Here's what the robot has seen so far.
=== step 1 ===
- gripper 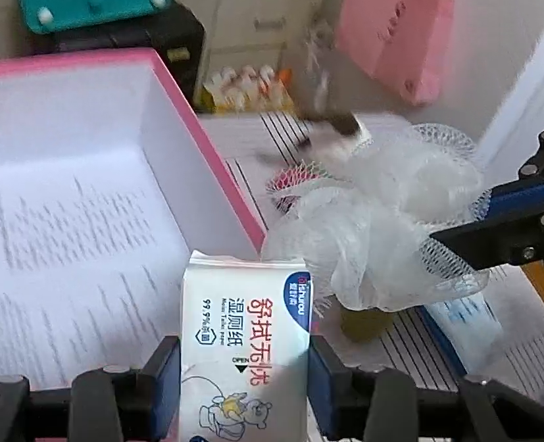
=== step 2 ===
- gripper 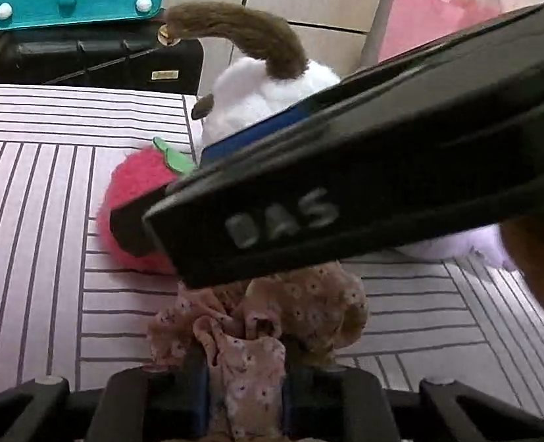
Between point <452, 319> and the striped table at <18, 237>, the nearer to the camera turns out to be the striped table at <18, 237>.
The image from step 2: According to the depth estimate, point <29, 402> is 3 inches from the camera.
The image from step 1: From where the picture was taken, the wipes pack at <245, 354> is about 6 inches away.
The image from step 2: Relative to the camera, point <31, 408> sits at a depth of 3 inches.
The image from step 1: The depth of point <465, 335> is 16 inches.
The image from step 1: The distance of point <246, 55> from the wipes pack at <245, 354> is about 52 inches.
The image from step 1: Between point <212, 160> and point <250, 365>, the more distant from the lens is point <212, 160>.
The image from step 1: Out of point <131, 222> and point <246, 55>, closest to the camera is point <131, 222>.
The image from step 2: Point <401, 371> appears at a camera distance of 7 inches.
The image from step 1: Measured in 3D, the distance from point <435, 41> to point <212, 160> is 33 inches.
